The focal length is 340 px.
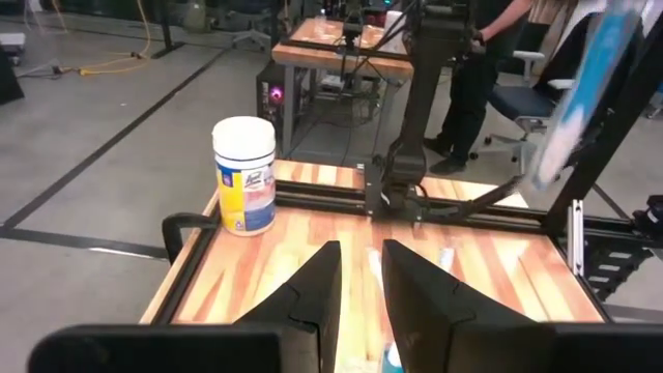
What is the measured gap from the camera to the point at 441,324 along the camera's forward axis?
62mm

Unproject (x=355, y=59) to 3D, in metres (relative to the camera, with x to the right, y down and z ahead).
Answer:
(0.117, -0.687, 1.770)

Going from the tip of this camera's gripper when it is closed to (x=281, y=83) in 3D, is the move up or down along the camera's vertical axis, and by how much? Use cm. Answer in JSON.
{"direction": "up", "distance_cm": 78.1}

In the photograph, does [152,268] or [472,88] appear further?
[472,88]

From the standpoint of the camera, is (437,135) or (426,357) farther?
(437,135)

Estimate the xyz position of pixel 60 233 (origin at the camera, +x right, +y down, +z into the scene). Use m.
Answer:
(-1.407, 0.227, 1.710)

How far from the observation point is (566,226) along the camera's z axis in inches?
28.20

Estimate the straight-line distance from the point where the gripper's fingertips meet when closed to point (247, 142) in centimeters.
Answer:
48.6

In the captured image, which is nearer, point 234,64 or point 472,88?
point 472,88

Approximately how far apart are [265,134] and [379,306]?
35.3 cm

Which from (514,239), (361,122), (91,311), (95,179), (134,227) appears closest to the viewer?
(514,239)

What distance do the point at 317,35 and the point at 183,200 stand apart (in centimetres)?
128.3

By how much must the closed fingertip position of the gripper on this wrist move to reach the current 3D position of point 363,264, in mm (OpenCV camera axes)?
(45, 123, 524)

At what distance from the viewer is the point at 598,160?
626mm

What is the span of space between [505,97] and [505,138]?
52.6 centimetres

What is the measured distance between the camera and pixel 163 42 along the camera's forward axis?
441.0 centimetres

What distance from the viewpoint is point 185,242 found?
0.642 m

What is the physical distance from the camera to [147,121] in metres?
2.744

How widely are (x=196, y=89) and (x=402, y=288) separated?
12.190ft

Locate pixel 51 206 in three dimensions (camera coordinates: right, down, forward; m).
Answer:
(-1.580, 0.096, 1.857)

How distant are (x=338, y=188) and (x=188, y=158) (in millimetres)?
1907

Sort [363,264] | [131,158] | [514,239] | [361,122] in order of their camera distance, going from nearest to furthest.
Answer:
[363,264] < [514,239] < [131,158] < [361,122]

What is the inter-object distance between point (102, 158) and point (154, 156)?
0.337 meters

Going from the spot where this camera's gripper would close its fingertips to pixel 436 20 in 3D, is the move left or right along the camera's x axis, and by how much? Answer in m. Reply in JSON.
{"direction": "right", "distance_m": 0.149}

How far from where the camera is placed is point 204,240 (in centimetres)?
62.6

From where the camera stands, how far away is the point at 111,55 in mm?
3858

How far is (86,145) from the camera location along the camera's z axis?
93.73 inches
